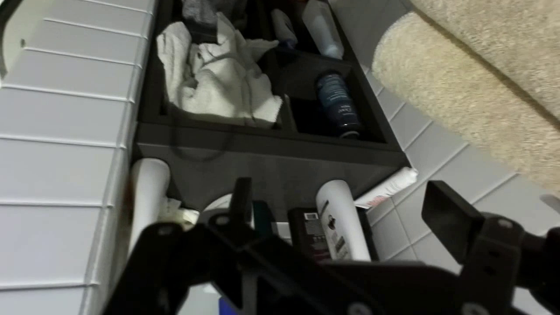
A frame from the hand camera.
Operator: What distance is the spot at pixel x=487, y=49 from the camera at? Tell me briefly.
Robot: Roughly 271 mm.
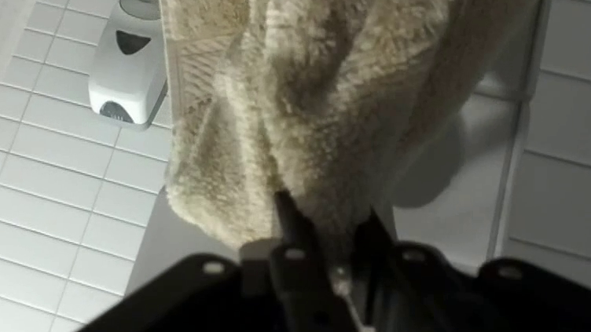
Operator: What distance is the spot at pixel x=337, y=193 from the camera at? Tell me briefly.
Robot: Roughly 145 mm.
